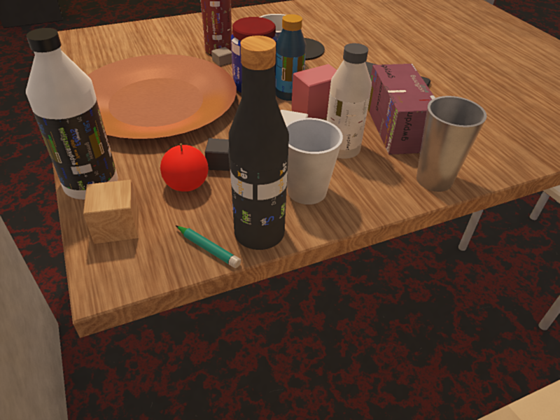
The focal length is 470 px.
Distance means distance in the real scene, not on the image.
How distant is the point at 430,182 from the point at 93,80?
1.820ft

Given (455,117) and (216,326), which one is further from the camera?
(216,326)

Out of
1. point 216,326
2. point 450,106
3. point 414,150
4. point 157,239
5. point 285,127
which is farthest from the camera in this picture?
point 216,326

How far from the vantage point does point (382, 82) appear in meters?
0.686

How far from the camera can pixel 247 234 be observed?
0.527 metres

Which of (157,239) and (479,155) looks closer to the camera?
(157,239)

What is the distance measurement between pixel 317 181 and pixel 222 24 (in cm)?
42.9

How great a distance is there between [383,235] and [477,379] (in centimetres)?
105.6

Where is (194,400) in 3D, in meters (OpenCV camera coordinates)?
(-0.243, 0.539, 1.344)

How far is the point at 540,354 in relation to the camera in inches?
58.08

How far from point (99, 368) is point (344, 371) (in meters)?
0.729

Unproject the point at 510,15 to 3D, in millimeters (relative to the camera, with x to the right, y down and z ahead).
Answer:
(519, -437, 1066)

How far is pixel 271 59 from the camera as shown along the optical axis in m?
0.404

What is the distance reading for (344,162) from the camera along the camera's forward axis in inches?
26.08

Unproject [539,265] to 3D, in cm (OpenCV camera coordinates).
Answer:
(95.1, 20.4, 173.7)

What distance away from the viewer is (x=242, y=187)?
482 mm

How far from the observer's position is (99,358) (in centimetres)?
142.7

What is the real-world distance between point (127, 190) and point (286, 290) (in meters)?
1.148

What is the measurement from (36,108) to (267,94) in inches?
10.43

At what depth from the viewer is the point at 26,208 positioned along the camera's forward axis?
1886 millimetres

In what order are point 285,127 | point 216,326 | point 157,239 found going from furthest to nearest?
1. point 216,326
2. point 157,239
3. point 285,127

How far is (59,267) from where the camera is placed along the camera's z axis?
1.676 metres

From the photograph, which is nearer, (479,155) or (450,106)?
(450,106)
